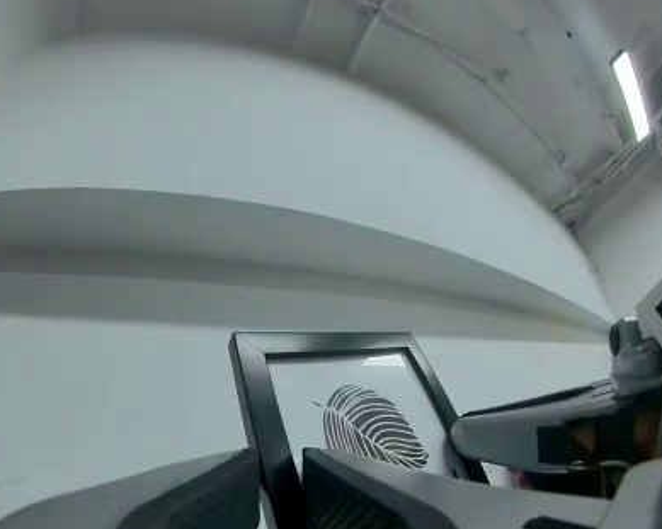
the ledge near [196, 242] depth from viewpoint (centimeters): 45.4
camera depth of the surface at [342, 157] (centimeters): 60.8
3D distance between the surface at [102, 307] and the ledge near [196, 242] (centimeters): 21.4
the surface at [102, 307] depth (centimeters): 33.9
the surface at [249, 194] depth value (centimeters): 42.1
the surface at [216, 213] observed depth (centimeters): 41.4
camera-to-surface at [336, 286] distance (centimeters): 62.0
